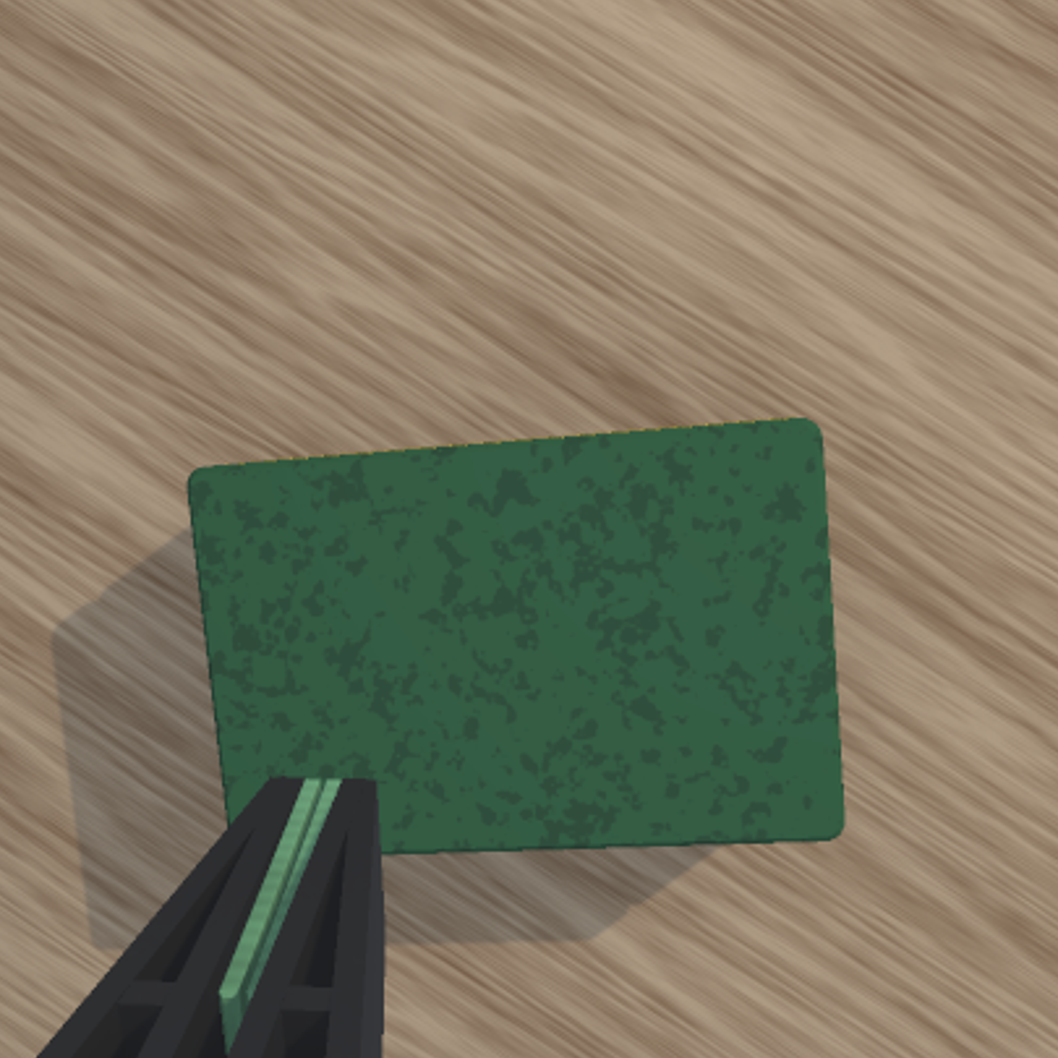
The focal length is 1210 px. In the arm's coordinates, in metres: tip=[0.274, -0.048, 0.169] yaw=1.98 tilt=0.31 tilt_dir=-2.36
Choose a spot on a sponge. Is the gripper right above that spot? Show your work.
Sponge: at (534, 636)
Going straight down, the gripper lands at: (502, 671)
Gap right in the image ≈ 0.005 m
Gap up in the image ≈ 0.006 m
Image right, in the arm's axes = (cos(yaw), sin(yaw)) = (cos(1.98), sin(1.98)) = (-0.398, 0.917)
Image up, in the arm's axes = (-sin(yaw), cos(yaw)) = (-0.917, -0.398)
Move = gap right × image right + gap up × image up = 0.005 × (-0.398, 0.917) + 0.006 × (-0.917, -0.398) = (-0.007, 0.002) m
Goal = tip + move = (0.274, -0.048) + (-0.007, 0.002) = (0.267, -0.046) m
Distance to move = √((-0.007)² + 0.002²) = 0.007 m
Lined up (within 0.02 m)? 0.007 < 0.02, so yes
